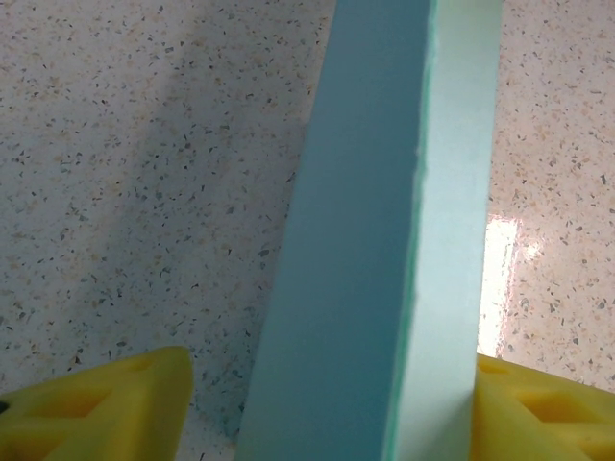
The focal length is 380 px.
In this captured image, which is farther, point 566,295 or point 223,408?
point 566,295

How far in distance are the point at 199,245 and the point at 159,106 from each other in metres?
0.078

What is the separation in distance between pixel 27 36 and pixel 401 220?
232 mm

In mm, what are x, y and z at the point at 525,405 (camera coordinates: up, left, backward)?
(-33, -41, -69)

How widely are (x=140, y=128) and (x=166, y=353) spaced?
141mm

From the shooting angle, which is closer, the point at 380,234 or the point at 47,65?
the point at 380,234

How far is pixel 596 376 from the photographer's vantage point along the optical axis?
0.171 metres

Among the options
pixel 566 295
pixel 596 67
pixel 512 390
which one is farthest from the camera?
pixel 596 67

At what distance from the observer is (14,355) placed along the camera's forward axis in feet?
0.516

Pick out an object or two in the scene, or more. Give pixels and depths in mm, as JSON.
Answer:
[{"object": "paper box", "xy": [375, 241], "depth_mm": 74}]

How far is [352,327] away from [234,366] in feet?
0.350

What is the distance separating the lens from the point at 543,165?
198 millimetres

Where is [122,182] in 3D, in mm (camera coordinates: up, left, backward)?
(23, 89, -180)

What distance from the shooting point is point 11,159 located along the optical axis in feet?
0.588

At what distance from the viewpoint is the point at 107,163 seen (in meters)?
0.182

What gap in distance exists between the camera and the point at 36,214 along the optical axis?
173 mm

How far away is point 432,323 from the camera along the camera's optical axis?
67 mm

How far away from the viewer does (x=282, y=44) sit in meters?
0.207
